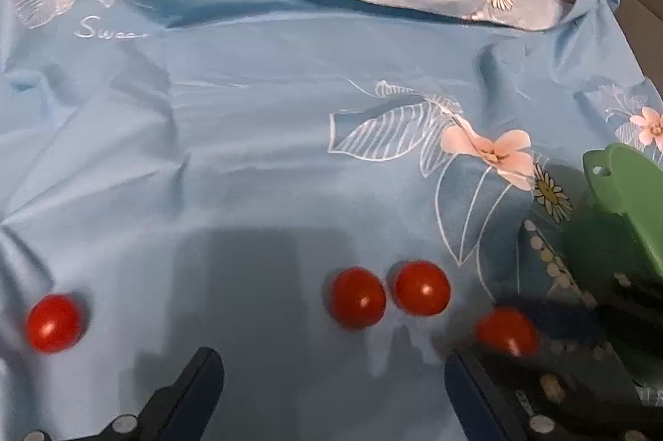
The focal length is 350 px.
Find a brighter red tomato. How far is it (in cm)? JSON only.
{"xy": [359, 294], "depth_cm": 15.2}
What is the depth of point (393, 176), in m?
0.213
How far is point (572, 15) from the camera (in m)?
0.394
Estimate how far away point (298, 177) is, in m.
0.190
